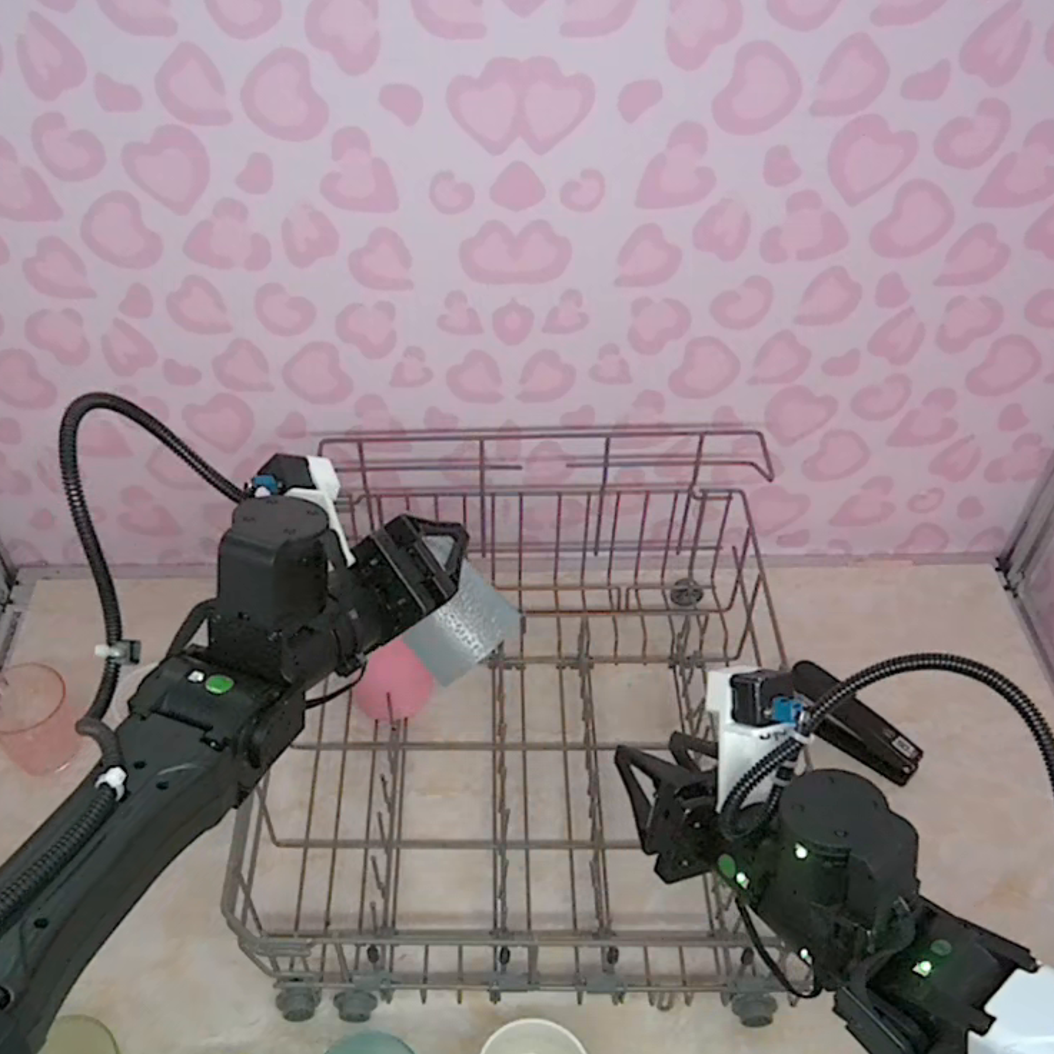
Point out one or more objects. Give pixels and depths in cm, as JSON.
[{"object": "transparent pink cup", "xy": [49, 732], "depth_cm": 103.0}, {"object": "black stapler", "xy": [873, 732], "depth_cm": 103.7}]
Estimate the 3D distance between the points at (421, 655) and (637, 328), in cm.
45.3
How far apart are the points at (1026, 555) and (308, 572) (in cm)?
96.7
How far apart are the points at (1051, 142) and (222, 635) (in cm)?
81.7
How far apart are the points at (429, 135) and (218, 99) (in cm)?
17.6
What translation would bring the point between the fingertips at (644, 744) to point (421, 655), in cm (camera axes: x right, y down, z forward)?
-16.2, -6.4, 1.4
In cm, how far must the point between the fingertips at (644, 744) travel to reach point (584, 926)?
22.0
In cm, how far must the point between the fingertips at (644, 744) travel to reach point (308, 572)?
29.3
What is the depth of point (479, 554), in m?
1.143
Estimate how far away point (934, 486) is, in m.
1.196
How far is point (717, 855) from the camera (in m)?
0.678
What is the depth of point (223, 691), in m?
0.597
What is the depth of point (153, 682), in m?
0.598
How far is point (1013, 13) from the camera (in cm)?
83.3
